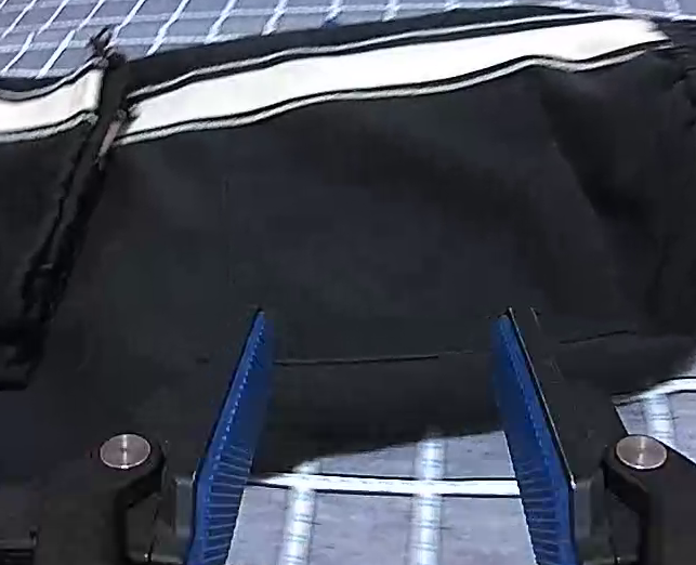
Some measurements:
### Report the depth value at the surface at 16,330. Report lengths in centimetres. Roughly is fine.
It's roughly 26cm from the lens.

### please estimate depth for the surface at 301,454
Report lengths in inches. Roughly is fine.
Estimated at 9in.

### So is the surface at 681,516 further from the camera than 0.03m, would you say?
Yes

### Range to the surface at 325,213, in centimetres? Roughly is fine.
It's about 30cm away.

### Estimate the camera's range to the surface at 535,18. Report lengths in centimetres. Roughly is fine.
It's 34cm away.

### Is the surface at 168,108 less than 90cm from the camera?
Yes

